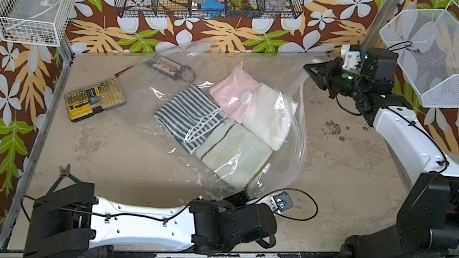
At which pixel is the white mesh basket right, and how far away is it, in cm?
(448, 62), 82.8 cm
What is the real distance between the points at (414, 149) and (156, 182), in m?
0.652
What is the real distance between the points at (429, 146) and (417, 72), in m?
0.556
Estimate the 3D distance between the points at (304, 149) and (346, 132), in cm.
27.3
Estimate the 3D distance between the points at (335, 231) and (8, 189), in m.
0.926
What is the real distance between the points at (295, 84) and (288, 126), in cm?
12.6
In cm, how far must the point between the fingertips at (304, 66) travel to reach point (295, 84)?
6.4
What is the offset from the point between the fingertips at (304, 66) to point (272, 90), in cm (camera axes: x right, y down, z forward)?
-7.0, 6.7, 7.6
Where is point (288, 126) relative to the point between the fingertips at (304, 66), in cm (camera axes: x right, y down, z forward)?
-3.8, 16.9, 1.7
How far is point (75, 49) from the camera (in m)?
1.261
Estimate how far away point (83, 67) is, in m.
1.212
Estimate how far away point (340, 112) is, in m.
0.727
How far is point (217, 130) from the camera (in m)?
0.982
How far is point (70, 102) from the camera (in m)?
1.047
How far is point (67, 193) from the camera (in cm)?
45.1
